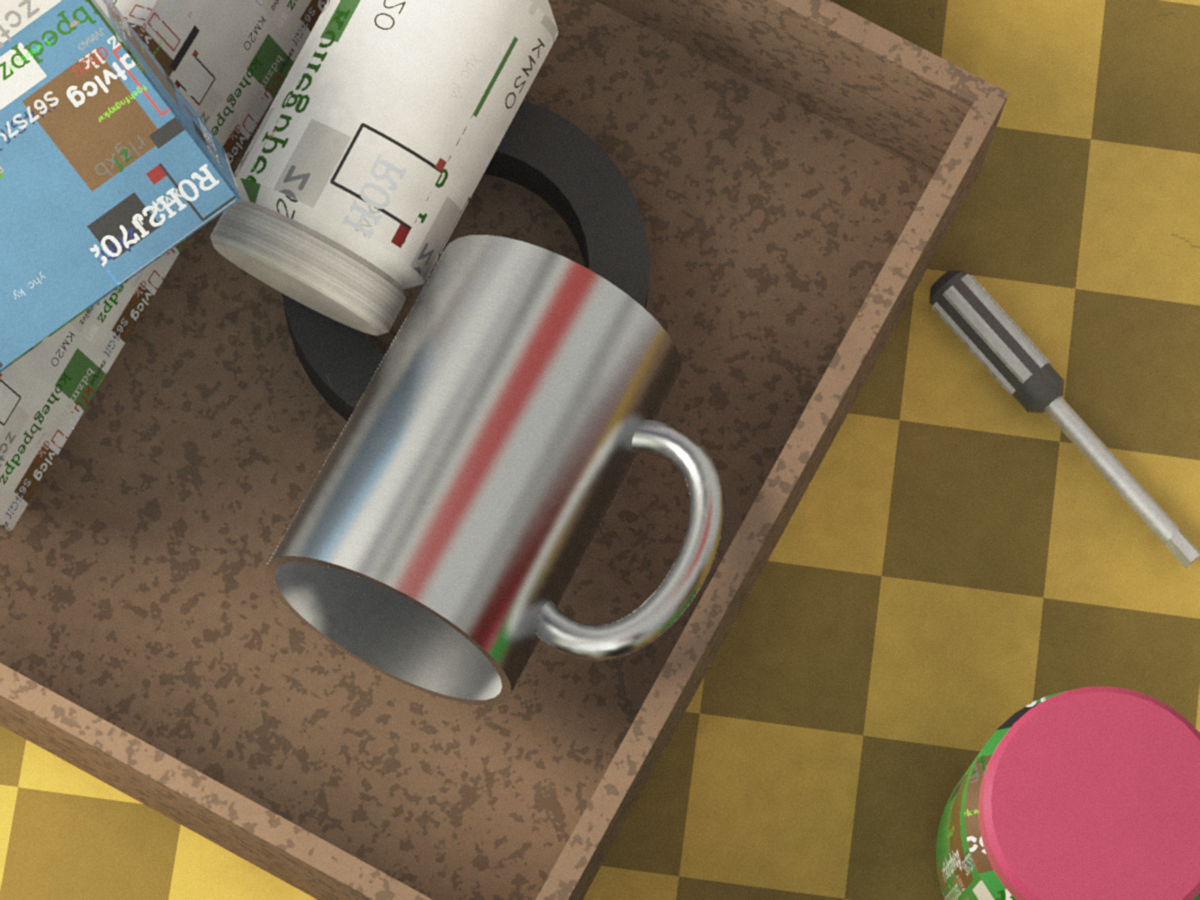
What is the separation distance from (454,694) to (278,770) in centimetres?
7.3

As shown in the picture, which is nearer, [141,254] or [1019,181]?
[141,254]

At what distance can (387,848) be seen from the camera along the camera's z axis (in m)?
1.120

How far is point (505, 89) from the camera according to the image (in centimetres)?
109.9

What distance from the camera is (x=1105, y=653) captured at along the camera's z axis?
1.145m

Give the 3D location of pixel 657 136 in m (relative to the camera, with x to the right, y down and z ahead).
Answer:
(0.018, -0.099, 1.180)

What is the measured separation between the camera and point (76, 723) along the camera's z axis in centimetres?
105.4

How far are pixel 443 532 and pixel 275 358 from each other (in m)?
0.150

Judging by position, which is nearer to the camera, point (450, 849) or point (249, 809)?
point (249, 809)

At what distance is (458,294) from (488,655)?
4.17 inches

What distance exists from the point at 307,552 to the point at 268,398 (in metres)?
0.129

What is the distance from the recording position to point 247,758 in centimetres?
112.5

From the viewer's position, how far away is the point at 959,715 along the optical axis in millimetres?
1138

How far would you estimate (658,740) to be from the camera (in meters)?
1.074

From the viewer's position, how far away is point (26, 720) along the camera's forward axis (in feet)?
3.544

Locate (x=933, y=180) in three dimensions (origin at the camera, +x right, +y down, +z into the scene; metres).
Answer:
(0.098, -0.080, 1.102)

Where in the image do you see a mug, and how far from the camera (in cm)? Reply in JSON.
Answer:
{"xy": [493, 477], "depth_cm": 103.8}
